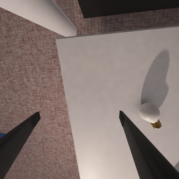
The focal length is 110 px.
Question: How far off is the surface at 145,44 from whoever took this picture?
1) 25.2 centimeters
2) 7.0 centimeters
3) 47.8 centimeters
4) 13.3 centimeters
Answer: 4

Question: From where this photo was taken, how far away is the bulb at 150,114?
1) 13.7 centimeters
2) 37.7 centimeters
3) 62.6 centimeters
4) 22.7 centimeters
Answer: 1

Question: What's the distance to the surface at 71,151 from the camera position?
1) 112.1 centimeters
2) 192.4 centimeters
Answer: 1

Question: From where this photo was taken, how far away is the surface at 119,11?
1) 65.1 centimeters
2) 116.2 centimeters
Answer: 1

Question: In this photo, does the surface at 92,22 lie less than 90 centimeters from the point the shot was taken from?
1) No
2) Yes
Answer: 2

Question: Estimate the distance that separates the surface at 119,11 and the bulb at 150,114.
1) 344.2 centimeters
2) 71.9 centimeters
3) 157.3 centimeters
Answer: 2

